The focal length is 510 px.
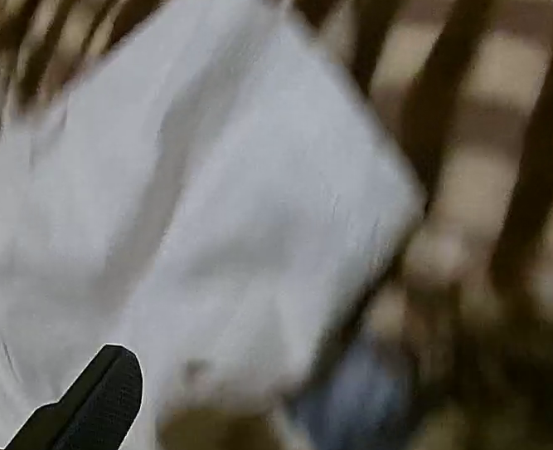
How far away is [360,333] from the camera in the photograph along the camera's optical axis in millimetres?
104

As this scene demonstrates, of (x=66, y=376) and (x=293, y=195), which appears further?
(x=66, y=376)

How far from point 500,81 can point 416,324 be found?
0.051m

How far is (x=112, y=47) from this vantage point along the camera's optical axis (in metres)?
0.154

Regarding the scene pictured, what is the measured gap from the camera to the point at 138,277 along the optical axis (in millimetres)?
139

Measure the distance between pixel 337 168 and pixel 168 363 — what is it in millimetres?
68

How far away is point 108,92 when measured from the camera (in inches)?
5.90

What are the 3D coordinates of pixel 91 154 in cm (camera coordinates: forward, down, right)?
(15.0, -2.1, -5.8)

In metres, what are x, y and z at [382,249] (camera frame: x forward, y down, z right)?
(0.102, 0.005, 0.021)

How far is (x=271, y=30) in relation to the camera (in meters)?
0.121

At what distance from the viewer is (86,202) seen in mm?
149

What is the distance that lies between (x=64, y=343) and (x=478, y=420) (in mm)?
130

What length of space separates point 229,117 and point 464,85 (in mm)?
58

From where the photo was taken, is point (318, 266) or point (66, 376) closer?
point (318, 266)

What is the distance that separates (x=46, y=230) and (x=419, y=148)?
123 millimetres

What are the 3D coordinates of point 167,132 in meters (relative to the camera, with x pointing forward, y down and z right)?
(0.135, -0.025, -0.030)

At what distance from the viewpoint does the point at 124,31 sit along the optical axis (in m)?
0.152

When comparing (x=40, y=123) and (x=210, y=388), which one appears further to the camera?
(x=40, y=123)

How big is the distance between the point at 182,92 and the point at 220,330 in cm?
6.2

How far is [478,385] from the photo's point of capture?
9.0cm

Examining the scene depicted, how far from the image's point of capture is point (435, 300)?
9.5 centimetres
